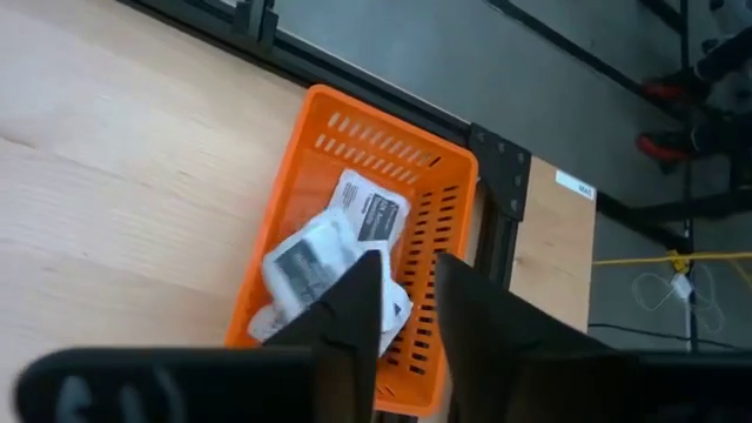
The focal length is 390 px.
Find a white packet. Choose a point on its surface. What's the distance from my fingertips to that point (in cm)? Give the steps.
Where the fingertips would meet: pixel (412, 278), depth ≈ 10.9 cm
White packet: pixel (377, 209), depth ≈ 25.9 cm
Forward = object depth - fingertip depth = 25.9 - 10.9 = 15.0 cm
Right of the fingertips ≈ -0.9 cm
Down from the fingertips ≈ -2.1 cm
Total distance = √(forward² + right² + down²) = √(15.0² + (-0.9)² + (-2.1)²) = 15.2 cm
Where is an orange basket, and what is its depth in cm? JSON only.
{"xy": [348, 135], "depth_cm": 23.9}
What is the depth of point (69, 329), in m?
0.198
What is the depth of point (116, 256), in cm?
21.4
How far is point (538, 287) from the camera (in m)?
0.306
